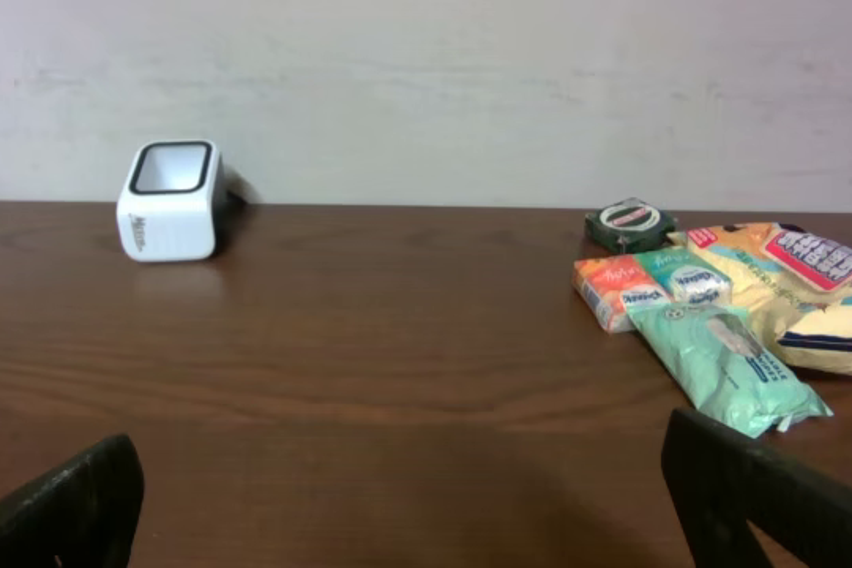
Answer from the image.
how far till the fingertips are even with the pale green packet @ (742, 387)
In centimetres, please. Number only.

17.8

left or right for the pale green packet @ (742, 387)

right

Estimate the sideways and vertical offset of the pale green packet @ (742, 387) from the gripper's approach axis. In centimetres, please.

right by 20.9, then down by 11.1

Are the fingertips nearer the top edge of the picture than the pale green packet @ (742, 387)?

no

